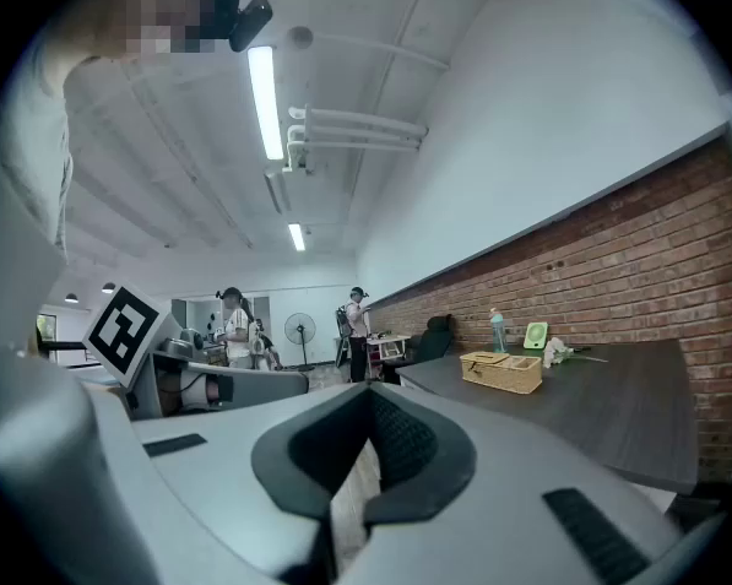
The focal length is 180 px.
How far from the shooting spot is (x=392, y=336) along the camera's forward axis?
9.338ft

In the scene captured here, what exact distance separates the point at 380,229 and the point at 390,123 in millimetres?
1815

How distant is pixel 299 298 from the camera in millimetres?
4900

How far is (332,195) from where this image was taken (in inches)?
122.59

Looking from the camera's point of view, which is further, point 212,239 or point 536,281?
point 212,239

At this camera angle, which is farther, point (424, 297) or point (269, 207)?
point (269, 207)

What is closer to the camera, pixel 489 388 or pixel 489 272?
pixel 489 388

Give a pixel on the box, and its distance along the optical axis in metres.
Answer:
[500, 369], 0.529 metres

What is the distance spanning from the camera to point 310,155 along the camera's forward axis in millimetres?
2186

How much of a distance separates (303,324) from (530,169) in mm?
5026

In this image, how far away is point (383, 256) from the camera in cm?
317.0

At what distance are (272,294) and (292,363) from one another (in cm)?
192.8

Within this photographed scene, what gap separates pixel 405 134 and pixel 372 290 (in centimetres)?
295.8

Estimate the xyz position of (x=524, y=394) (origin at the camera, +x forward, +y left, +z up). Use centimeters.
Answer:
(43.6, -50.8, -33.0)

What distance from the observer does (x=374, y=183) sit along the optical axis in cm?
274.9

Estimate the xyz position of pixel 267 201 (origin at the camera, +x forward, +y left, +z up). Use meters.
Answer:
(3.176, 1.914, 1.758)

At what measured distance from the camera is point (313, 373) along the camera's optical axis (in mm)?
4060

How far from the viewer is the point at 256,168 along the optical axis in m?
2.332
